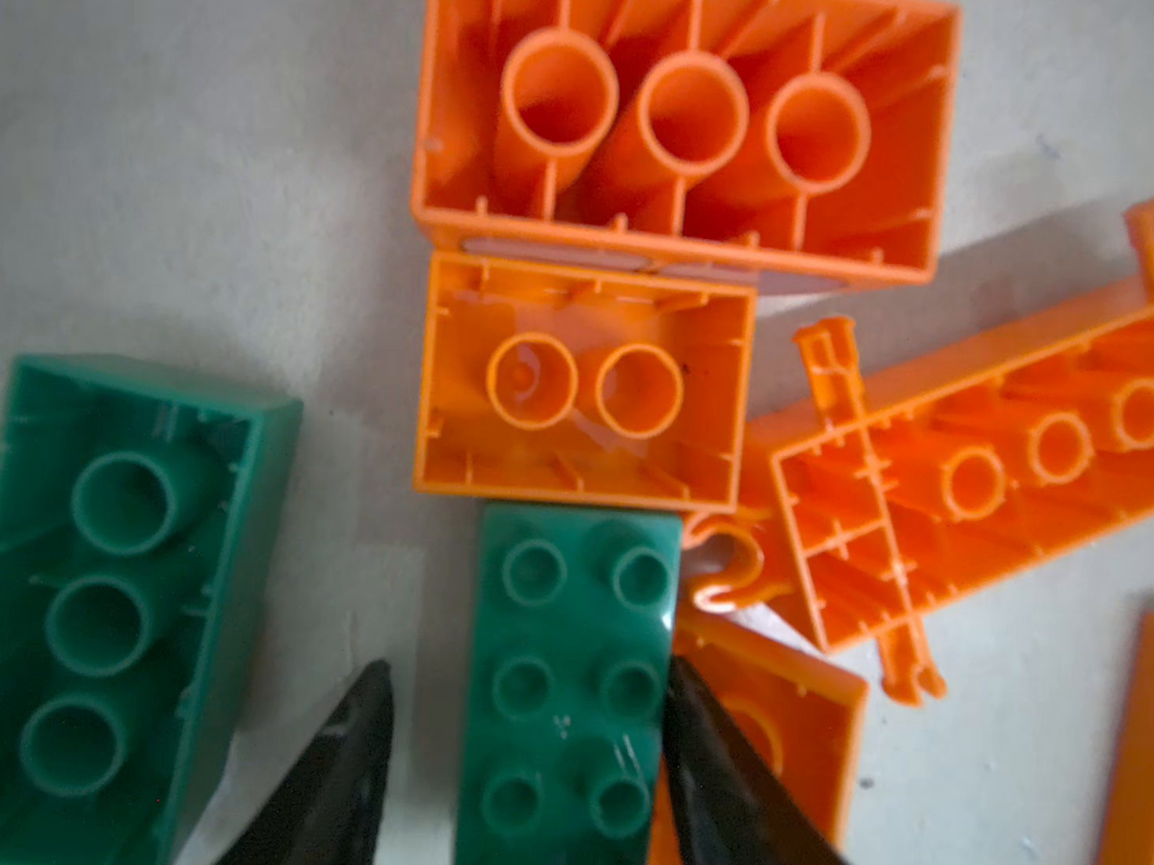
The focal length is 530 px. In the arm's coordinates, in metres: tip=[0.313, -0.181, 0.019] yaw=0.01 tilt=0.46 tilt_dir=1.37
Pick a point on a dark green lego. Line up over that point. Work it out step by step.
Dark green lego: pixel (572, 577)
Going straight down, the gripper lands at: (520, 682)
Error right in the picture ≈ 0.007 m
Error up in the picture ≈ 0.023 m
Picture right, in the arm's axes = (cos(yaw), sin(yaw)) = (cos(0.01), sin(0.01)) = (1.000, 0.010)
Picture up, in the arm's axes = (-sin(yaw), cos(yaw)) = (-0.010, 1.000)
Move = error right * picture right + error up * picture up = 0.007 * (1.000, 0.010) + 0.023 * (-0.010, 1.000) = (0.007, 0.023) m
Target = tip + move = (0.313, -0.181) + (0.007, 0.023) = (0.320, -0.158) m
Distance to move = sqrt(0.007^2 + 0.023^2) = 0.024 m
Lined up to begin with (within 0.02 m)? 0.024 >= 0.02, so no
